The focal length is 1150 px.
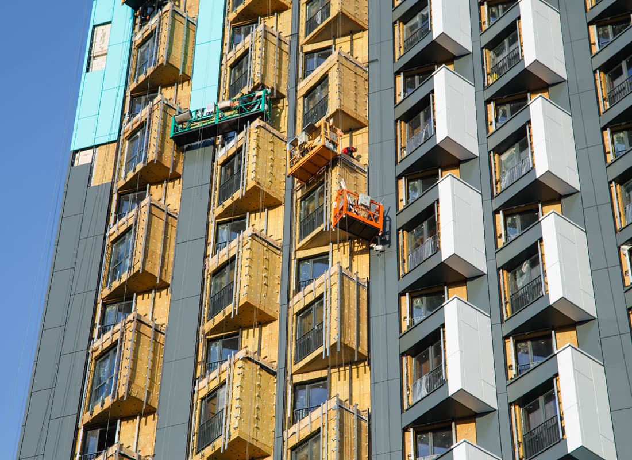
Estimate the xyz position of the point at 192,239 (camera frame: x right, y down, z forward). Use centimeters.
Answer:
(-624, 48, 5831)

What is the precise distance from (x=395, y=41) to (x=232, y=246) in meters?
14.2

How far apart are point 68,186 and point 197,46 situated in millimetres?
10927

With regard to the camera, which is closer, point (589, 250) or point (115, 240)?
point (589, 250)

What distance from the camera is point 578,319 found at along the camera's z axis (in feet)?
150

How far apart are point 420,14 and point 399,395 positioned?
22.0m

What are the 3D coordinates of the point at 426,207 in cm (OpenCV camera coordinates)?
(495, -99, 5178)

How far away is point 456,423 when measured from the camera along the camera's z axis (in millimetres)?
46688

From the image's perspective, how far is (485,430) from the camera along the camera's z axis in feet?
149

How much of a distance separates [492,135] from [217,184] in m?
15.1

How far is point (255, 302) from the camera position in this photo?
52.9 meters

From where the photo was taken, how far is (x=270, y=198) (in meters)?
57.2

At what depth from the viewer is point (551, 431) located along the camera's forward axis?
141ft

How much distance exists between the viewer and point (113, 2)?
72438 mm

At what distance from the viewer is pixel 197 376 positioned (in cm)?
5350

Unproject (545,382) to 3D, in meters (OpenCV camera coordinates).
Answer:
(8.78, 5.83, 44.06)

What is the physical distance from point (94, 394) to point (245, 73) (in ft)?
62.9

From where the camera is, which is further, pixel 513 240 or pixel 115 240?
pixel 115 240

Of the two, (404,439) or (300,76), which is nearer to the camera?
(404,439)

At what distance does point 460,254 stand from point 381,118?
11.1 metres

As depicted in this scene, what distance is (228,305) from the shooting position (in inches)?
2115
